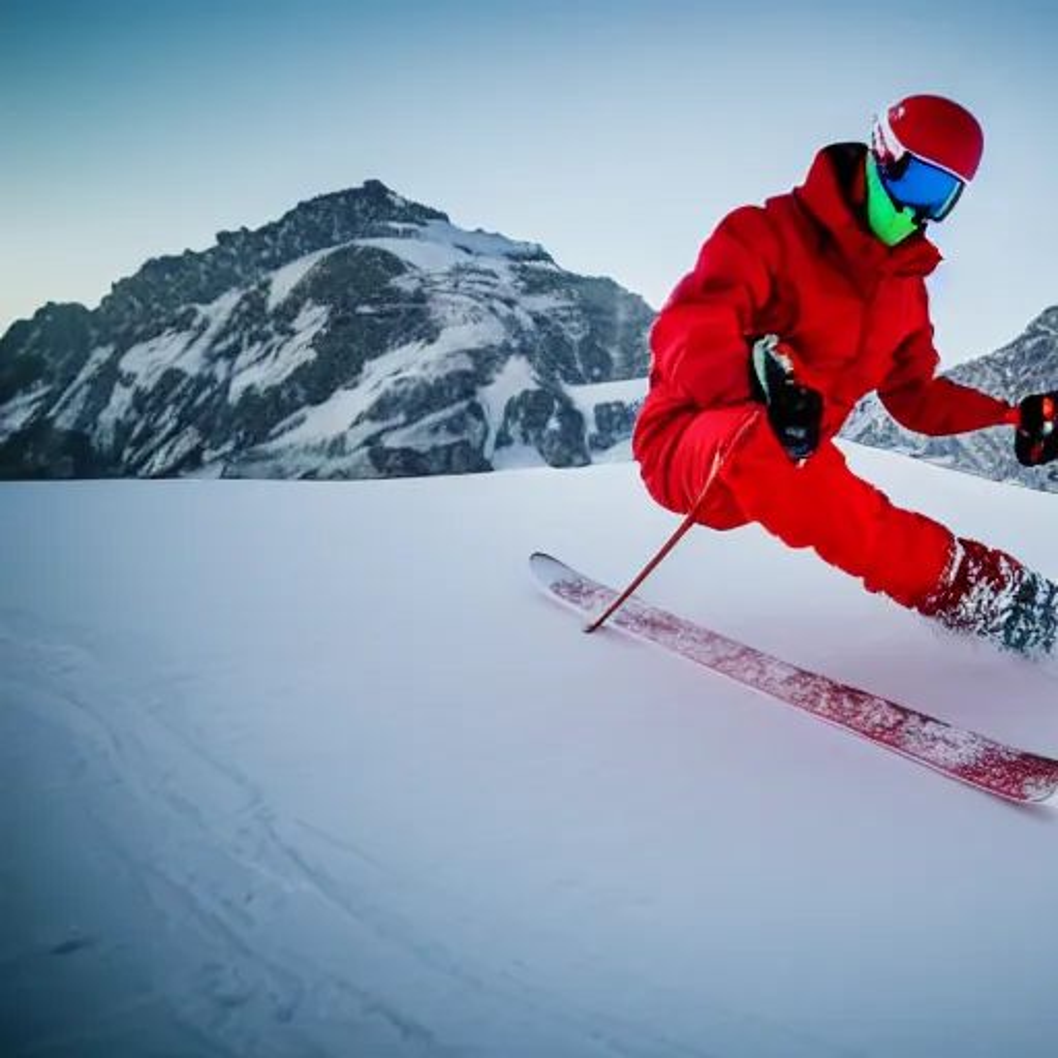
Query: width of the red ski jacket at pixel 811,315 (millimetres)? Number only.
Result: 594
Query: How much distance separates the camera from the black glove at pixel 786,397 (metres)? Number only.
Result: 1.896
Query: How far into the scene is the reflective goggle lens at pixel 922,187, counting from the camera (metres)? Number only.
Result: 2.072
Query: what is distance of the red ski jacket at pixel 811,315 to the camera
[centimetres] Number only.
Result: 226.6
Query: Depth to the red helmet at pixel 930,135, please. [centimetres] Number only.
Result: 203.2
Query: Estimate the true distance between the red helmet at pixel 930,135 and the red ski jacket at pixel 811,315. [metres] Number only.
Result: 0.417
